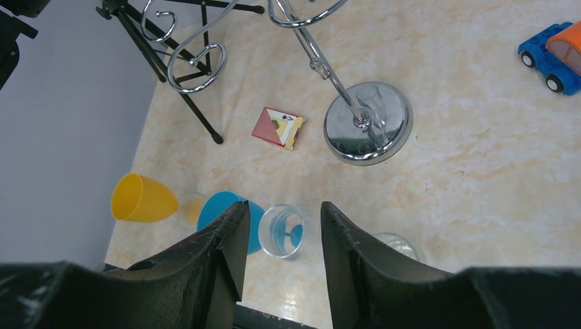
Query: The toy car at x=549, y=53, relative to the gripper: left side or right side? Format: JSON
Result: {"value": "right"}
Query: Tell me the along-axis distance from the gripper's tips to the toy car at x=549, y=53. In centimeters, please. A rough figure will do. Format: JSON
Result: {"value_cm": 27}
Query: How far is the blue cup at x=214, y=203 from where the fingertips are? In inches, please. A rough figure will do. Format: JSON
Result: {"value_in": 11}
